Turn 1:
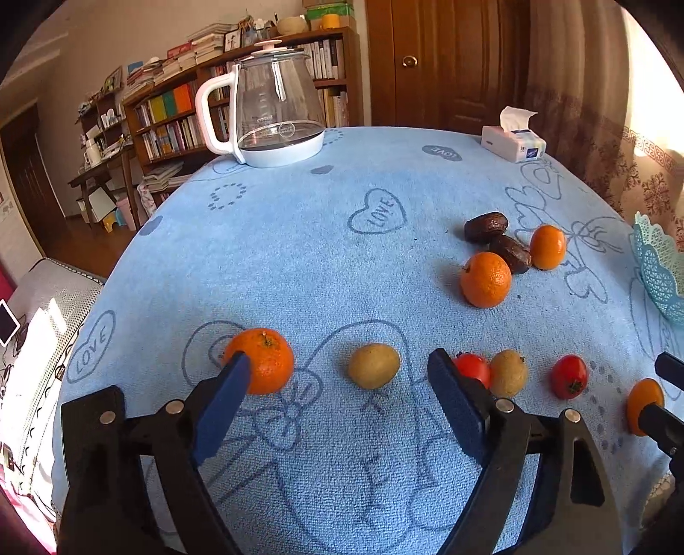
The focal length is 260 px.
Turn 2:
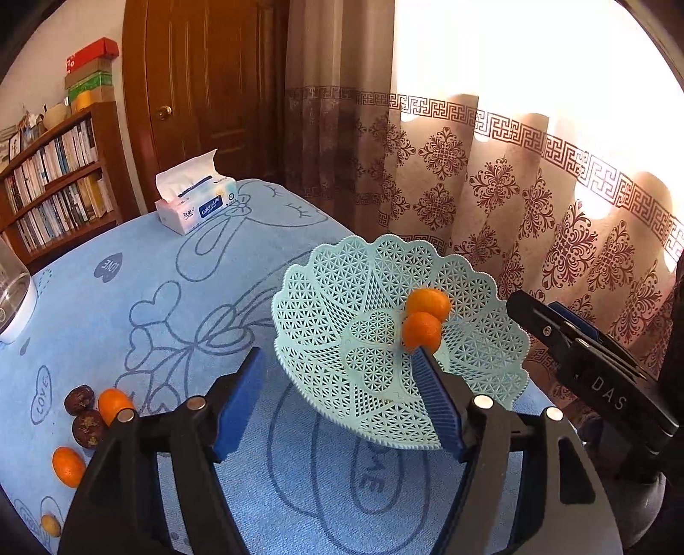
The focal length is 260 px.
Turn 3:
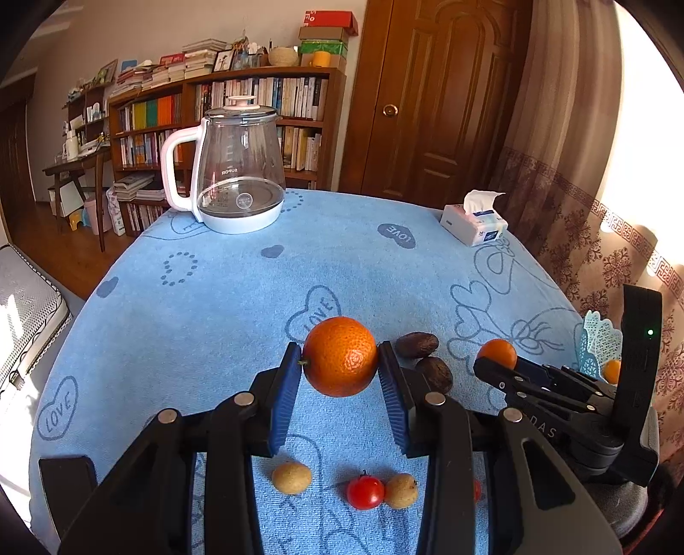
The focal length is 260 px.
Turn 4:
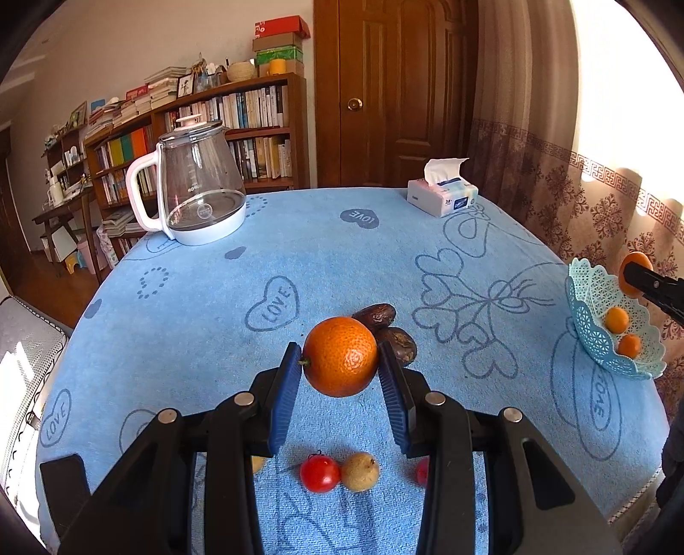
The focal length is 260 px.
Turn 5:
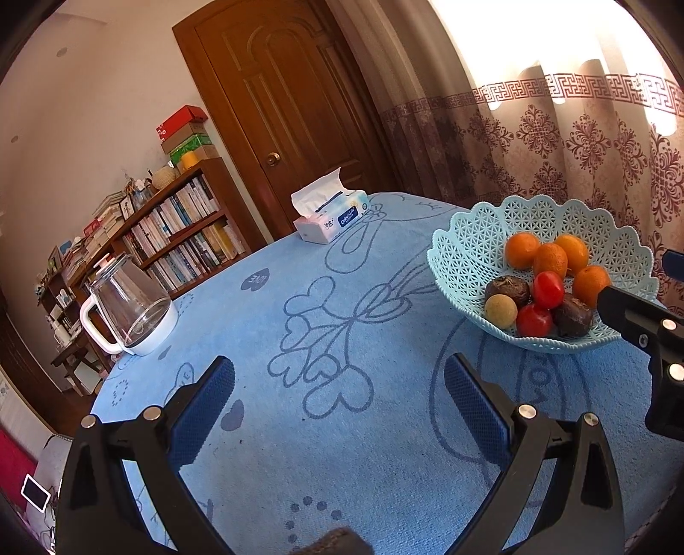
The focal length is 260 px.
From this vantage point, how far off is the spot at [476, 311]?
19.1 cm.
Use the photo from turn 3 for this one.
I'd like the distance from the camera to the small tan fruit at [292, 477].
13.8 cm.
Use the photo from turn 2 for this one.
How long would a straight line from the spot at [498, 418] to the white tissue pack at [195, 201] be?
43.9 cm.
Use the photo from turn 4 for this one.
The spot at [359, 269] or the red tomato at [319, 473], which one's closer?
The red tomato at [319, 473].
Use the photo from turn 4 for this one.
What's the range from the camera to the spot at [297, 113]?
105.2 cm.
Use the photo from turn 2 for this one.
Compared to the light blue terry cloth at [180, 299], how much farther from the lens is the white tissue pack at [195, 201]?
9.3 cm.
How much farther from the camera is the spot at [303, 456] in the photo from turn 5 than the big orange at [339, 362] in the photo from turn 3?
5.9 cm.
